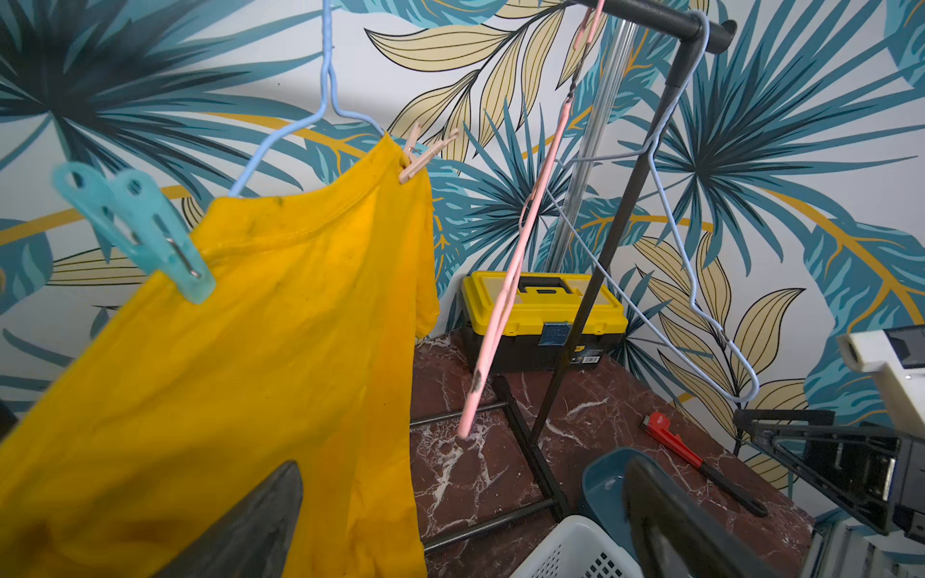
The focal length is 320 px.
(1) Check whether the golden yellow cloth t-shirt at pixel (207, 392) lies right of the TCP.
Solution: no
(2) Relative move from jaws to the teal plastic spring clothespin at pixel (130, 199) in inches?
Solution: left 4.0; up 2.6; forward 1.5
(3) how much further forward from the gripper tips to the golden yellow cloth t-shirt
Answer in inches. Just the number.
Solution: 1.6
